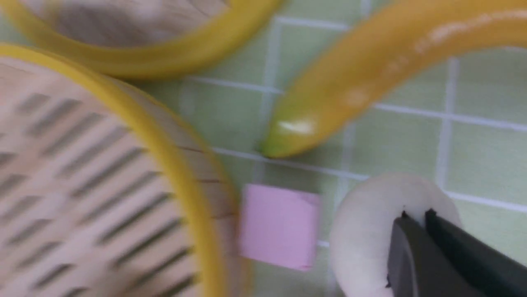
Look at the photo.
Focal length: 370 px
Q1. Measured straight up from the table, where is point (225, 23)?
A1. 1.8 cm

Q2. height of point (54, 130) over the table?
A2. 2.6 cm

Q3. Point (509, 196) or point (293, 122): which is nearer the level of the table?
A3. point (509, 196)

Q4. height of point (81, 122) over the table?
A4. 2.7 cm

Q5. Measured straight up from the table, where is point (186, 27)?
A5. 1.9 cm

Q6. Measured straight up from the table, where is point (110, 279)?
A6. 2.5 cm

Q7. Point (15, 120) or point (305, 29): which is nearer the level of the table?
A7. point (305, 29)

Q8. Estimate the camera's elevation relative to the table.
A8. 20.7 cm

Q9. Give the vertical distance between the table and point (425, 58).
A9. 2.6 cm

